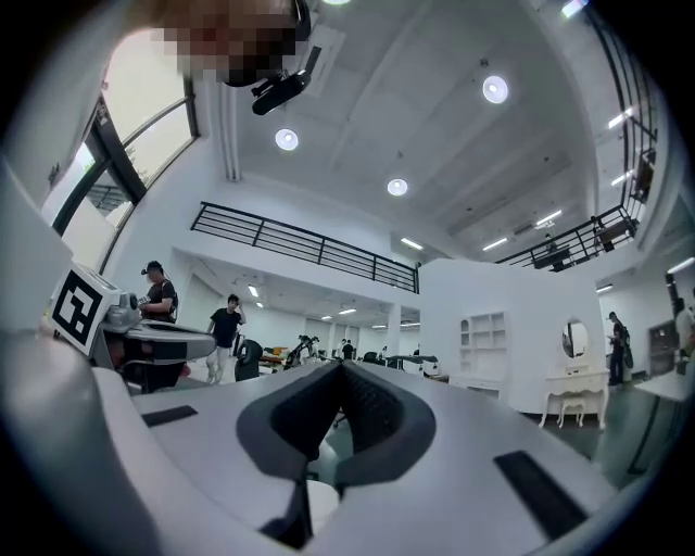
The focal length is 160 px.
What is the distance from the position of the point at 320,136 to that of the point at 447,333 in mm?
5735

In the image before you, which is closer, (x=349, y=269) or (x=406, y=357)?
(x=406, y=357)

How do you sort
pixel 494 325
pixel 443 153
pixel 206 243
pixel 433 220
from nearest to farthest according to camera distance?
pixel 494 325
pixel 206 243
pixel 443 153
pixel 433 220

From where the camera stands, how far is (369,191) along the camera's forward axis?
4.973 metres

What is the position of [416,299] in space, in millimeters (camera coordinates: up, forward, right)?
(-502, 4393, 2044)

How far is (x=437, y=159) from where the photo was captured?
3.499 metres

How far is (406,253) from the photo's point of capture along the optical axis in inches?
259.08

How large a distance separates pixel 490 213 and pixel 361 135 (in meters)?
5.132

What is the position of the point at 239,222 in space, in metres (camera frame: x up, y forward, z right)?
(1.417, 3.394, -2.490)

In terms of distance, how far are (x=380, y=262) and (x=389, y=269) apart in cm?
39.2

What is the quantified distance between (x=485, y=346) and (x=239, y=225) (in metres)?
5.790

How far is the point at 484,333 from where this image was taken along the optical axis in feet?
8.042

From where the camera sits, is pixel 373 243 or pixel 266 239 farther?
pixel 373 243

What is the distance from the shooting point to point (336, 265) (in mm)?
4044

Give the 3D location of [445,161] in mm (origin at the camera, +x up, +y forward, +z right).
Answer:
(3316, 3486, 2800)

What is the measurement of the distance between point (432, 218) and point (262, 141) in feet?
20.298

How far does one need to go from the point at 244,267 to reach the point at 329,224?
95.79 inches

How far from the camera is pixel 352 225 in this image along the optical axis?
4620 millimetres

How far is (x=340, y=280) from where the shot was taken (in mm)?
3689

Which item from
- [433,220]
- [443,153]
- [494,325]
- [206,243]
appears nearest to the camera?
[494,325]

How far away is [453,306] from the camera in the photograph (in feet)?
10.795

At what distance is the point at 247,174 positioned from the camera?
3.734 metres

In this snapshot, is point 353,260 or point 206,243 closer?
point 206,243
